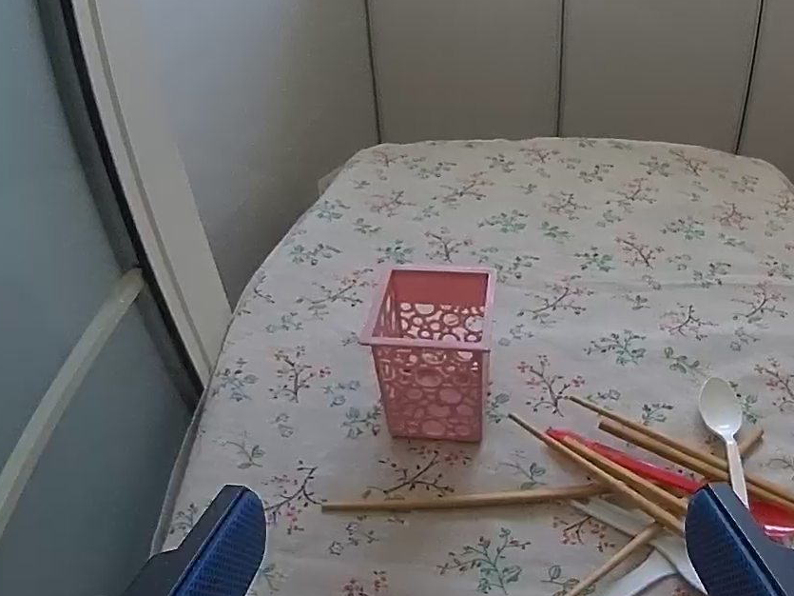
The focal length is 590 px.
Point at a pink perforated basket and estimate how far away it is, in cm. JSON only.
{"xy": [445, 342], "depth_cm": 34.1}
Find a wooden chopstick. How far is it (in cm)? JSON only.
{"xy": [646, 535], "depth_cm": 34.1}
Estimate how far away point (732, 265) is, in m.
0.567
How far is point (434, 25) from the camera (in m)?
1.077
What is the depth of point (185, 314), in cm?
41.4
